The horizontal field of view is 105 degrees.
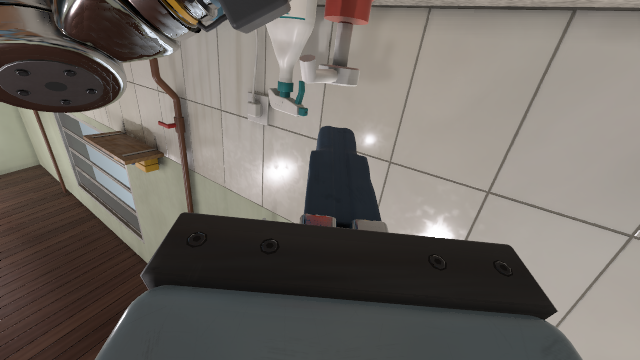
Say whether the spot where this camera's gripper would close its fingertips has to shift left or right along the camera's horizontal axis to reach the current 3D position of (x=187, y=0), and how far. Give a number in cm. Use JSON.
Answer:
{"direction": "left", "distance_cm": 7.8}

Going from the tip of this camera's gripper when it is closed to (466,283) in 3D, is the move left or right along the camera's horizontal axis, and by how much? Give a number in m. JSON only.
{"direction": "right", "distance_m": 0.027}

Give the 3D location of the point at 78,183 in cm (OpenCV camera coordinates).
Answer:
(-218.7, 3.2, 223.1)

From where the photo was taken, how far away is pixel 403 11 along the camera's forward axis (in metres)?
0.465

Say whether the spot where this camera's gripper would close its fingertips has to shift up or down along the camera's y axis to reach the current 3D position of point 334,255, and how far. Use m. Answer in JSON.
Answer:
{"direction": "down", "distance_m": 0.039}

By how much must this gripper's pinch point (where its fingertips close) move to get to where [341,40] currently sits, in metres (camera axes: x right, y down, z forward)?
(0.005, -0.068, 0.003)

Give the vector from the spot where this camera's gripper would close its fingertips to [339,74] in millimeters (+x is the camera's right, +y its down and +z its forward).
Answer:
(4, -46, 3)

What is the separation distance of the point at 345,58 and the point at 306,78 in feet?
0.171

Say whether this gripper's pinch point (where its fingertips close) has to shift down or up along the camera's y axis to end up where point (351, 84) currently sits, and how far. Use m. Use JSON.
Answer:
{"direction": "up", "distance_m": 0.042}

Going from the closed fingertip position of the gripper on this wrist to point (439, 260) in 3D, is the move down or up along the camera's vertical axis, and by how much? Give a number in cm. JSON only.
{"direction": "down", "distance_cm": 4.1}

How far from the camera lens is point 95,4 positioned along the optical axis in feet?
0.385

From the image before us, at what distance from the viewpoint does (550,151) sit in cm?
41.2

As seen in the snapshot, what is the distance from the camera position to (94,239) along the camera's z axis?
1990mm

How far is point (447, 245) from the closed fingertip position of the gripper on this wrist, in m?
0.096

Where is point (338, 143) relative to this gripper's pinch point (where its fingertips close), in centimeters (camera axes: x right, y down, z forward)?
(0.1, 0.1, -2.4)

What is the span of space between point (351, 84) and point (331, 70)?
0.061ft

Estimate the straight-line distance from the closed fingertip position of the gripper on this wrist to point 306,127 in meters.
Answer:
0.532

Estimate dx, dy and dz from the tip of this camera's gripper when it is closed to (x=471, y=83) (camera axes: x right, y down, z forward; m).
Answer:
(0.263, -0.153, 0.290)

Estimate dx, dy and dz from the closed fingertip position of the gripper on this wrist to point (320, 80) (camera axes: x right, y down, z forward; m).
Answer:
(-0.008, -0.033, -0.020)
